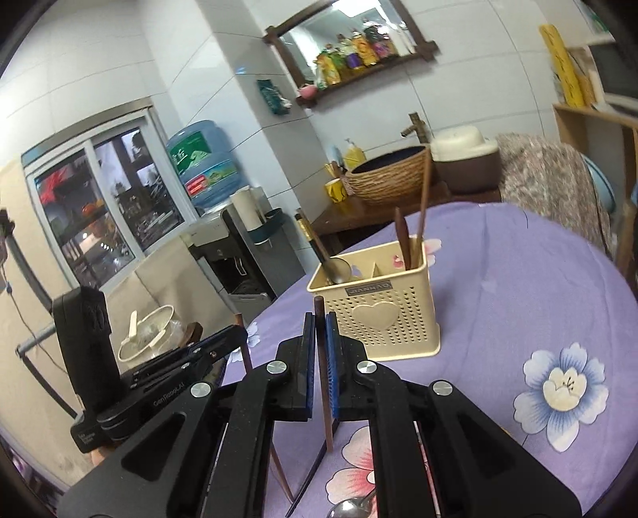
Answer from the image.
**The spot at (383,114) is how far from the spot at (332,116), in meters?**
That's roughly 0.275 meters.

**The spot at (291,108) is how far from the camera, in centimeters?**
109.0 centimeters, roughly.

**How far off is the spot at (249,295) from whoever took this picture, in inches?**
About 44.9 inches.

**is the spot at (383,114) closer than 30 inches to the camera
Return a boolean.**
false

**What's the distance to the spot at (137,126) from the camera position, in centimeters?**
Around 91.3 centimeters.

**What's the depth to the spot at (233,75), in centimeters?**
The camera is 80.3 centimeters from the spot at (233,75).

